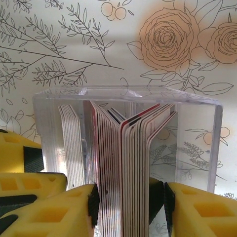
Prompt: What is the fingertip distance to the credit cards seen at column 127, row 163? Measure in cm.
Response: 1.7 centimetres.

